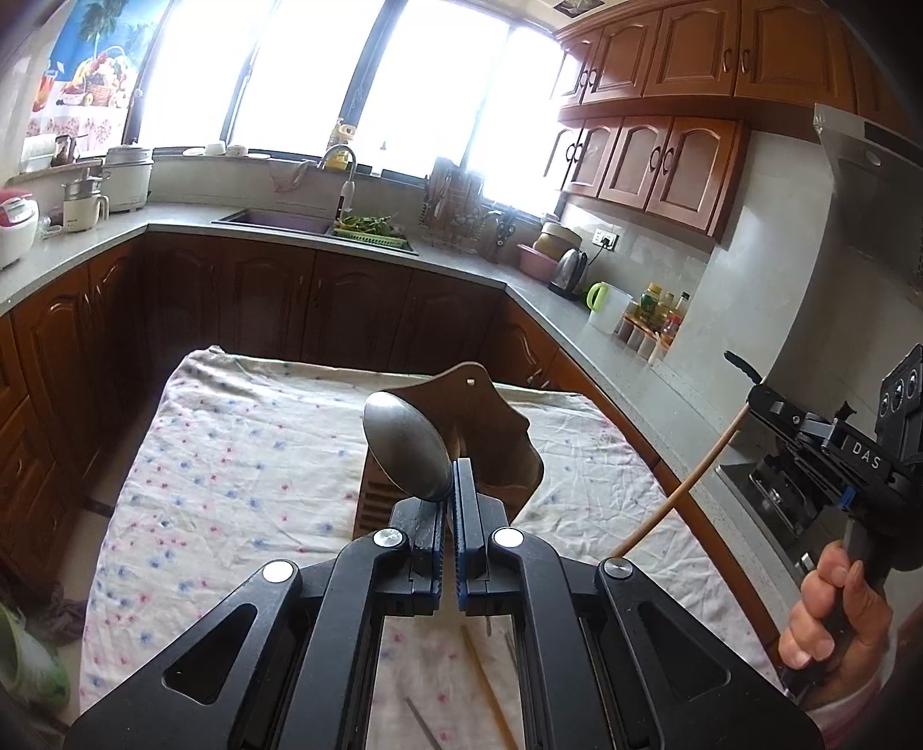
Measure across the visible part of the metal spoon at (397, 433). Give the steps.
True size: about 3.6 cm
Edges: (369, 396), (444, 496)
Size in the image = sqrt((444 - 369)^2 + (496 - 396)^2) = 125 px
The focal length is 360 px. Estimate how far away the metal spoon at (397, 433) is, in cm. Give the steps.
Distance from the camera = focal length * true size / size in the image = 360 * 3.6 / 125 = 10.4 cm
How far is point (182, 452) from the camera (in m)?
0.319
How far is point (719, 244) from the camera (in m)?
0.745
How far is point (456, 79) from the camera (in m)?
1.410
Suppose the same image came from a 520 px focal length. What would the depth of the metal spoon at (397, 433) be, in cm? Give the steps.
Distance from the camera = focal length * true size / size in the image = 520 * 3.6 / 125 = 15.0 cm
